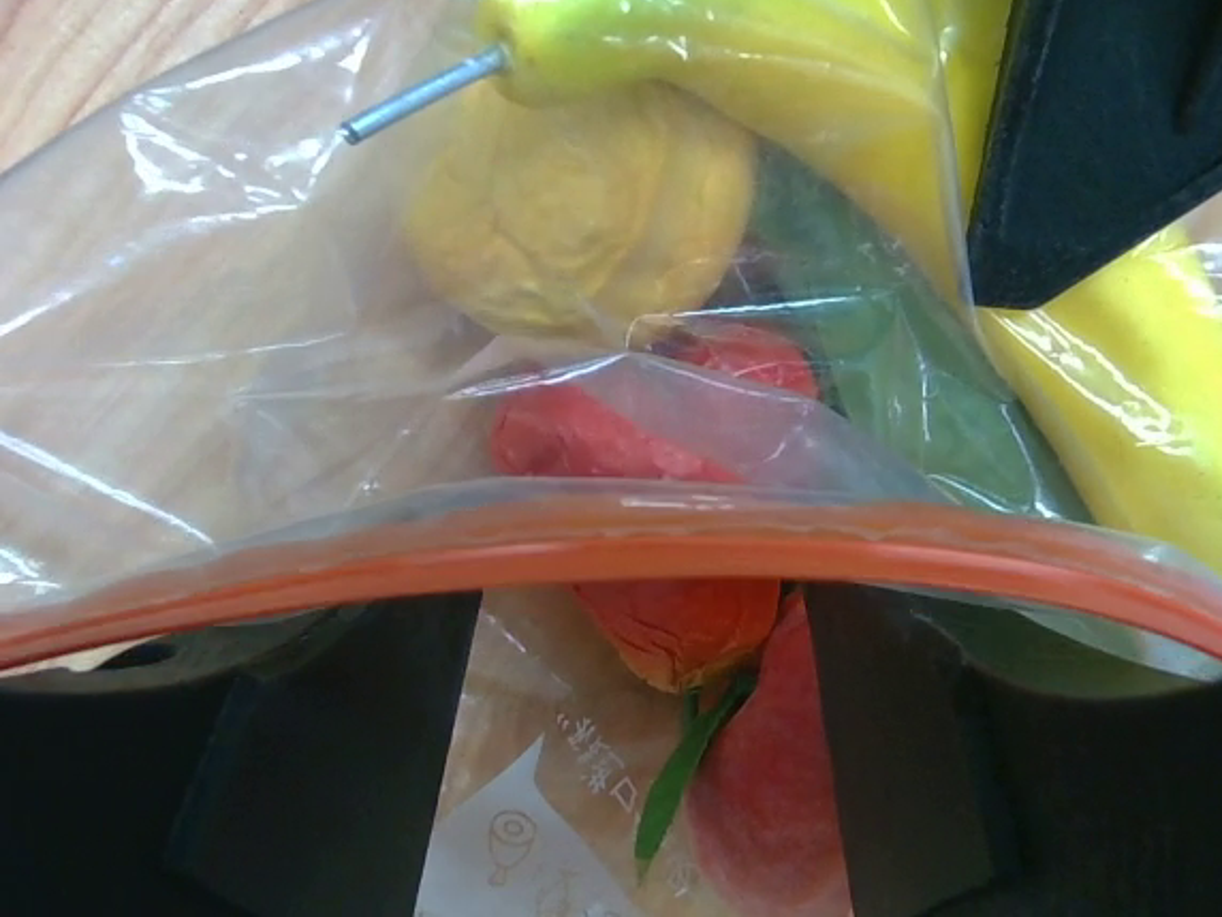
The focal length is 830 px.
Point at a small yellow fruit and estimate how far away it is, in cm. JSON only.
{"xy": [586, 221], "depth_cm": 12.2}
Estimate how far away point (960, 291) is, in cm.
12.7
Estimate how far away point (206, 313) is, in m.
0.144
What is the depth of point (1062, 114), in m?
0.107
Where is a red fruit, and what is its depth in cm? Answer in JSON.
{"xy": [761, 794], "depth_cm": 14.8}
